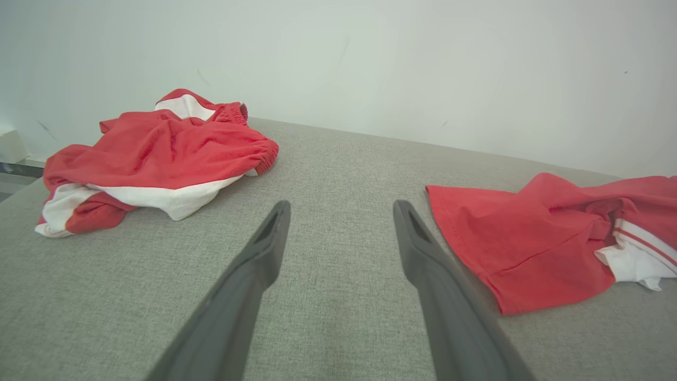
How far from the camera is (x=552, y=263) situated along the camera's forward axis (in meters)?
0.211

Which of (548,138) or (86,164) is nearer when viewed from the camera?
(86,164)

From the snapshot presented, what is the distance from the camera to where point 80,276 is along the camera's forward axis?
176mm

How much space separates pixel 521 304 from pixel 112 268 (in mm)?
316

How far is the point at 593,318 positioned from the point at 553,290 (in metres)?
0.044

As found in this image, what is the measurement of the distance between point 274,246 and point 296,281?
4.74 inches

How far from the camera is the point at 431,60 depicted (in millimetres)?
547

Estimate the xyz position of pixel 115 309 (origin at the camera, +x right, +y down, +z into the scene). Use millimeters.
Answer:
(-151, 72, 164)

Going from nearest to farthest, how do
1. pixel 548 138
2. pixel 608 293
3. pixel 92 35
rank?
pixel 608 293, pixel 92 35, pixel 548 138

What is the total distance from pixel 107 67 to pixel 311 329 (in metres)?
0.754

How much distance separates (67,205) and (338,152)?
283 mm

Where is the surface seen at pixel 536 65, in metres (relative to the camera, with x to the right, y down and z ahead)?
(0.432, -0.302, 0.547)

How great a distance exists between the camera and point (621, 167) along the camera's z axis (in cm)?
67.7

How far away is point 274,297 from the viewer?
185 mm

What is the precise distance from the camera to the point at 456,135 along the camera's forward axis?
25.15 inches

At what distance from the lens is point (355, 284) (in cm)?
20.0

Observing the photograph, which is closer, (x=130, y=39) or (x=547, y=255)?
(x=547, y=255)

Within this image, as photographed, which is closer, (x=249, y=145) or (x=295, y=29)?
(x=249, y=145)

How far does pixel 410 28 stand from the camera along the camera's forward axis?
515 mm

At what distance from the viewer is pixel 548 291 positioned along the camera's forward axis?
0.209m

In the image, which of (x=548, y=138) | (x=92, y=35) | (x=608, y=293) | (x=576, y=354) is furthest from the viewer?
(x=548, y=138)

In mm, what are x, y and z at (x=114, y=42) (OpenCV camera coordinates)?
(-494, -351, 527)

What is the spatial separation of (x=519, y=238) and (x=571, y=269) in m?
0.045
